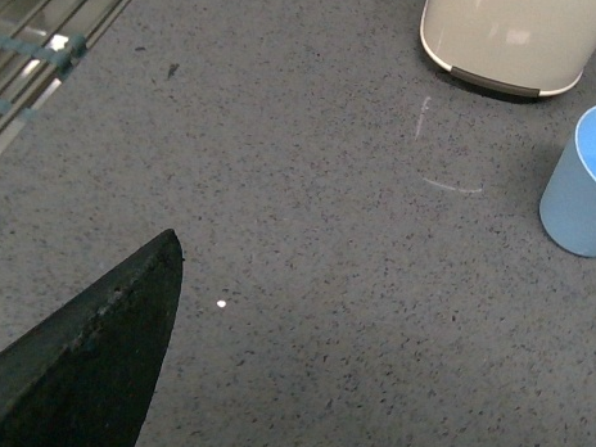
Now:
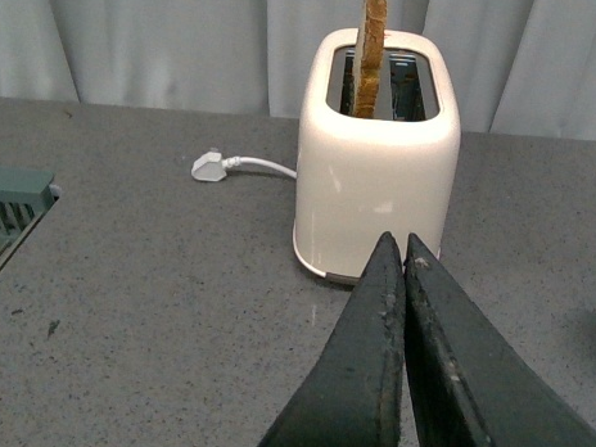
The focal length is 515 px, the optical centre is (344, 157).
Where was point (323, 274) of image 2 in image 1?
[448, 67]
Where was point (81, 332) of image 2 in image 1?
[198, 78]
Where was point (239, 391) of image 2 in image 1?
[346, 163]
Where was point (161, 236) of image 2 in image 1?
[280, 0]
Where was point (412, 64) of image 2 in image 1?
out of view
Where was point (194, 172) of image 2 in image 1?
out of view
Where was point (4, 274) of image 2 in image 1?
[127, 11]
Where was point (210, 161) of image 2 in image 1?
out of view
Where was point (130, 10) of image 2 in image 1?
out of view
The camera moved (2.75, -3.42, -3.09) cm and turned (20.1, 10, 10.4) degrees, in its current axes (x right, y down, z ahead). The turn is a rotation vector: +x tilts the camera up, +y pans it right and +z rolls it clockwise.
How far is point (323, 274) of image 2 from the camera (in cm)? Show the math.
Same point in image 1: (448, 67)
Lens distortion: small
Without the rotation = (448, 67) rotated by (-20.1, -10, -10.4) degrees = (355, 240)
Parallax in y = 240 − 274 = -34 px
Pixels from centre = 240 − 157 = 83 px
Depth = (focal length × move down − pixels from centre × move ahead) ÷ parallax = (515 × (-3.42) − 83 × (-3.09)) ÷ (-34) = (-1761.3 − (-256.47)) ÷ (-34) = -1504.83 ÷ (-34) = 44.3 cm
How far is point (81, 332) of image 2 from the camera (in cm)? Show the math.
Same point in image 1: (198, 78)
Lens distortion: small
Without the rotation = (198, 78) rotated by (-20.1, -10, -10.4) degrees = (95, 300)
Parallax in y = 300 − 332 = -32 px
Pixels from centre = 300 − 157 = 143 px
Depth = (focal length × move down − pixels from centre × move ahead) ÷ parallax = (515 × (-3.42) − 143 × (-3.09)) ÷ (-32) = (-1761.3 − (-441.87)) ÷ (-32) = -1319.43 ÷ (-32) = 41.2 cm
